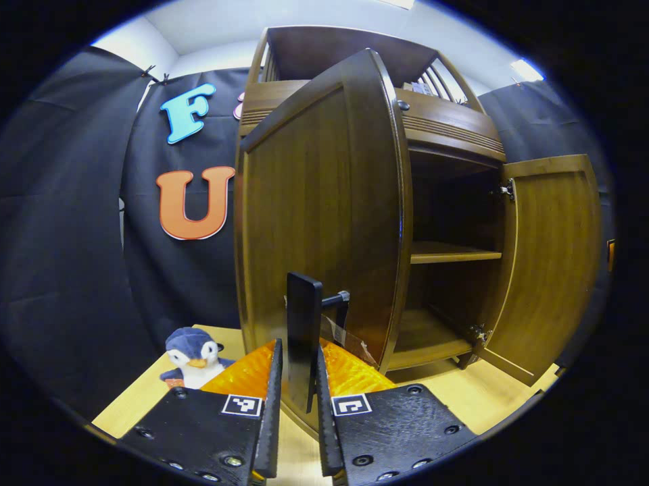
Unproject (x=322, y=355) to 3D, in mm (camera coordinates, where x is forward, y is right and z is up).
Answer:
(106, 0, -71)

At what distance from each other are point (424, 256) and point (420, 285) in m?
0.422

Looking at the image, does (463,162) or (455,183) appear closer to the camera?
(463,162)

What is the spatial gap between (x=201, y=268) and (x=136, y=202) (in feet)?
1.207

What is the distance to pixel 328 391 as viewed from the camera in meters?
0.070

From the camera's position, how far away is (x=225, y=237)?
661 millimetres

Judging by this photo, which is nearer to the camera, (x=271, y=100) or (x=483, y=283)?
(x=271, y=100)

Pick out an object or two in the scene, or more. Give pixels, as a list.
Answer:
- black handle [303,331]

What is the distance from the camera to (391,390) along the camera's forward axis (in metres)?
0.064

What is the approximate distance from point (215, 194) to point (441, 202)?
0.723 m

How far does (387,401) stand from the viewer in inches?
2.27

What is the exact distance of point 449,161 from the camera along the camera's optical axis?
1.165 ft

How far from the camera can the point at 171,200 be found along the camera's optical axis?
0.588 metres

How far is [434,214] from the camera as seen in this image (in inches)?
24.13

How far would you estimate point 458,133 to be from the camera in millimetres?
304

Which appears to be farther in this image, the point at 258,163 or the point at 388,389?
the point at 258,163

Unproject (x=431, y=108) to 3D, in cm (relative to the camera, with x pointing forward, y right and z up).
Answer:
(29.7, 21.3, 28.8)

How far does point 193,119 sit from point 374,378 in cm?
92.4
